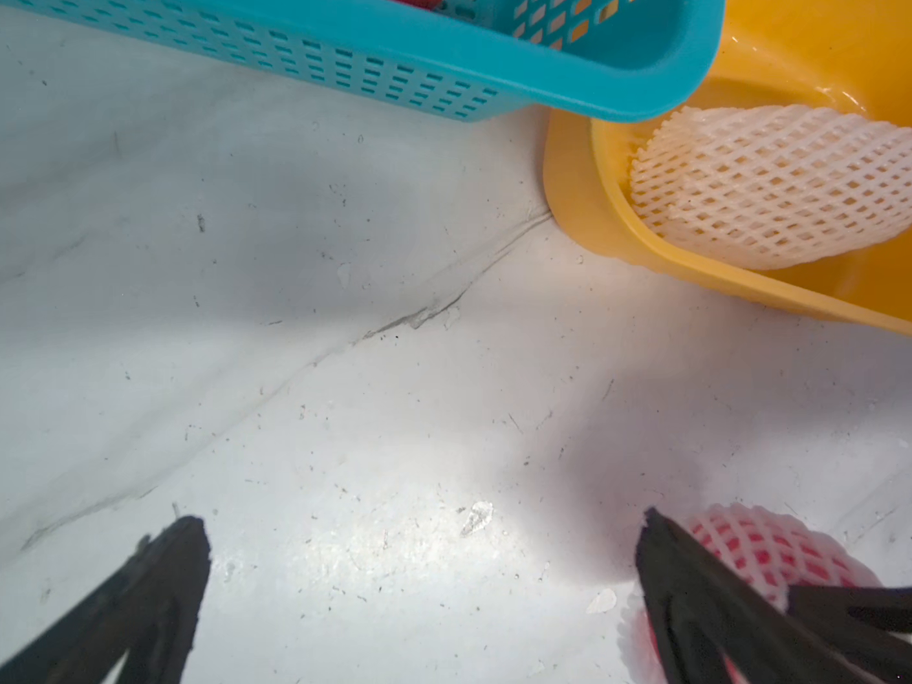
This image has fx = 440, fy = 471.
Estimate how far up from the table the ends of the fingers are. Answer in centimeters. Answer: 11.3
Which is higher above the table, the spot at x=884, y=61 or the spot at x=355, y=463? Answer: spot at x=884, y=61
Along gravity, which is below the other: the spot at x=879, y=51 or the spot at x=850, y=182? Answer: spot at x=879, y=51
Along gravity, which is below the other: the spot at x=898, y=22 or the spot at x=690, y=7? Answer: spot at x=898, y=22
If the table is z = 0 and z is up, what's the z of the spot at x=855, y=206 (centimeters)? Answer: 5.6
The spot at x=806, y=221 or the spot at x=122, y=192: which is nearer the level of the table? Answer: spot at x=122, y=192
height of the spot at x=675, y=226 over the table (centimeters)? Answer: 3.2
